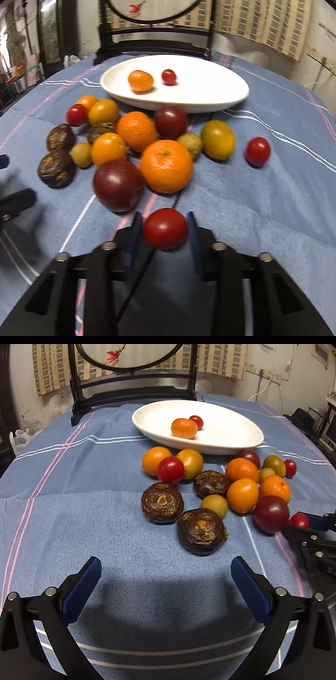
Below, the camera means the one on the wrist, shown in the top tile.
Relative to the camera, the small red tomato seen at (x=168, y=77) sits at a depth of 24 cm.
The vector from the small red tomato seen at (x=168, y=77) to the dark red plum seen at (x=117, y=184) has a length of 22 cm.
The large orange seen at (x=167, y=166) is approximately 4 cm in width.
